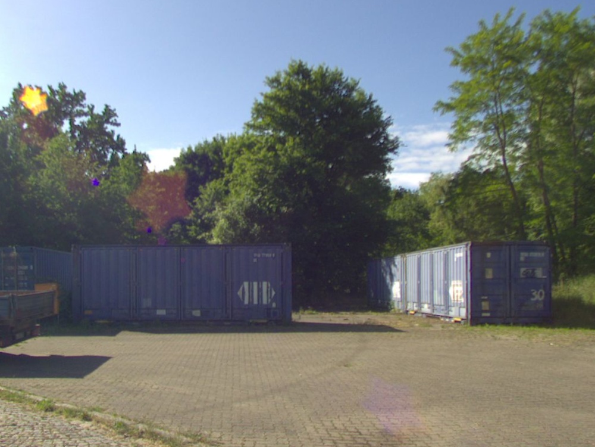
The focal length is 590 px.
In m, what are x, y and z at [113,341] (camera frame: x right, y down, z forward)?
(-4.80, 2.99, 14.89)

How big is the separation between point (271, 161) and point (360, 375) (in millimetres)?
24137

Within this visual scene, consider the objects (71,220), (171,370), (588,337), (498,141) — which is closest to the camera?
(171,370)

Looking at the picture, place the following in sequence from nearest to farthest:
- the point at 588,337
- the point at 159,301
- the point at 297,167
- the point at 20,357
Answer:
the point at 20,357
the point at 588,337
the point at 159,301
the point at 297,167

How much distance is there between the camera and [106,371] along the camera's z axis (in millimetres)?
10367

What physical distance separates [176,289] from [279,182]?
17129 mm

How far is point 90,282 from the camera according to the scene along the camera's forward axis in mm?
18367

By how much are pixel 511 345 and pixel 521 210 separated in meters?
21.1

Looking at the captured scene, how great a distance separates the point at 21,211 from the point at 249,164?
56.0ft

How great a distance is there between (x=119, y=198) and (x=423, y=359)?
36.4 meters

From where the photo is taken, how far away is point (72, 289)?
1824 cm

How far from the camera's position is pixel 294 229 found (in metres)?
34.0

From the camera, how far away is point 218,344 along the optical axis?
1447 cm

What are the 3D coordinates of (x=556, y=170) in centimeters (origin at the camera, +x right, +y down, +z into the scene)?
(1292, -255, 3318)

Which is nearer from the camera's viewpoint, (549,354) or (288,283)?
(549,354)

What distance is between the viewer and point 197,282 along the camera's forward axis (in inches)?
738

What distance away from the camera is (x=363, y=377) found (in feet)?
32.0

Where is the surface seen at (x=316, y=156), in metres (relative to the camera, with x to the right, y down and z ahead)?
(0.98, -3.64, 34.58)

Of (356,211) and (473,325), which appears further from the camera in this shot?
(356,211)

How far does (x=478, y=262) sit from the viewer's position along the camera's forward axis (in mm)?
19687

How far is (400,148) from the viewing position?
3879 cm

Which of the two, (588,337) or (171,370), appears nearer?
(171,370)

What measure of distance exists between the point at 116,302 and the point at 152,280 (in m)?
1.34
